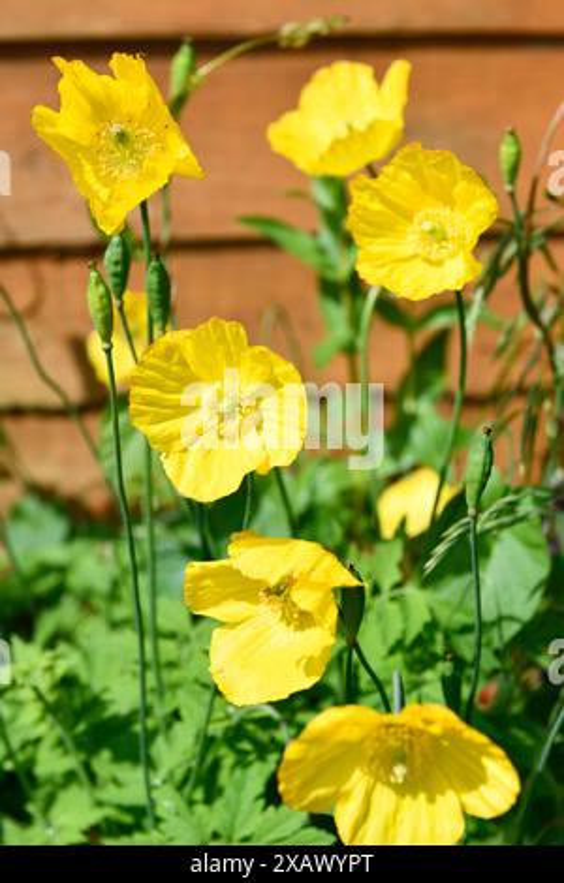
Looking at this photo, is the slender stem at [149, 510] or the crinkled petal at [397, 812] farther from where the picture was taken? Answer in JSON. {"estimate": "slender stem"}
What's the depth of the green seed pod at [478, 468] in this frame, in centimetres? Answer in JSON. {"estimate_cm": 58.8}
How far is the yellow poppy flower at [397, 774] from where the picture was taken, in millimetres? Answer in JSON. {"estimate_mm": 580}
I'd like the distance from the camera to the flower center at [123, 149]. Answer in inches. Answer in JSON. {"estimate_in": 24.2}
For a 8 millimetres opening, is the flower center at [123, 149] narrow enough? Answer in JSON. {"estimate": false}
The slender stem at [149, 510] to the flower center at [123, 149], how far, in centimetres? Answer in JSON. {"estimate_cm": 13.9}
